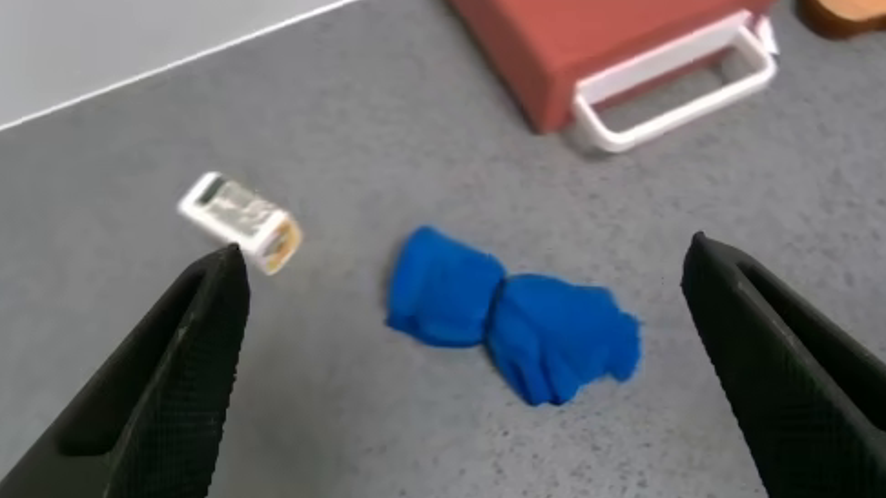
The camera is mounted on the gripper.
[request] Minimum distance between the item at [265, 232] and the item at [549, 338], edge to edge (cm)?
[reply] 8.4 centimeters
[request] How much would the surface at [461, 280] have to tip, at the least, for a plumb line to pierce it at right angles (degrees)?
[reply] 2 deg
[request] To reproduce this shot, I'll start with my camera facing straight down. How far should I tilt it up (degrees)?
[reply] 26 deg
